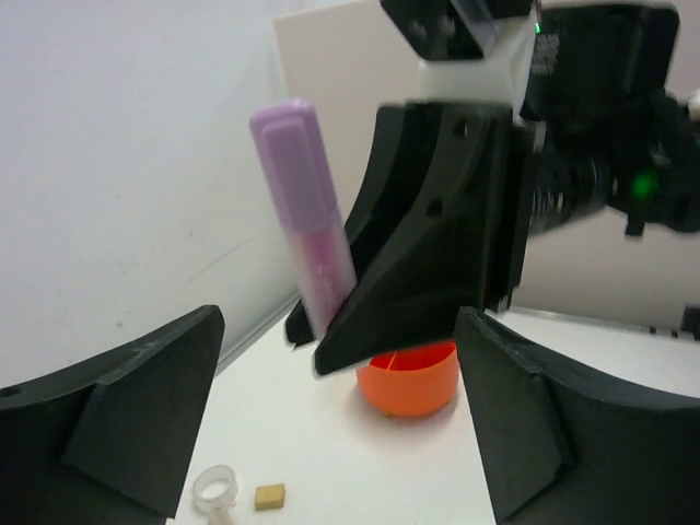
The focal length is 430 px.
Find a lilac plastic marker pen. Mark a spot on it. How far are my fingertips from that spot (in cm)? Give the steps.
Where the fingertips would meet: at (336, 314), depth: about 14.9 cm
Lilac plastic marker pen: at (286, 130), depth: about 13.6 cm
Forward = object depth - fingertip depth = 13.6 - 14.9 = -1.3 cm
Right of the fingertips: about -1.6 cm
Down from the fingertips: about -6.0 cm
Distance = sqrt(forward^2 + right^2 + down^2) = sqrt((-1.3)^2 + (-1.6)^2 + (-6.0)^2) = 6.3 cm
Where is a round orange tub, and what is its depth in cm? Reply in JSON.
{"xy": [409, 383], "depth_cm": 52.9}
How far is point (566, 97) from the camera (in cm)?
21.6
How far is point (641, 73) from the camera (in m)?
0.211
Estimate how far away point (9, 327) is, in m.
0.507
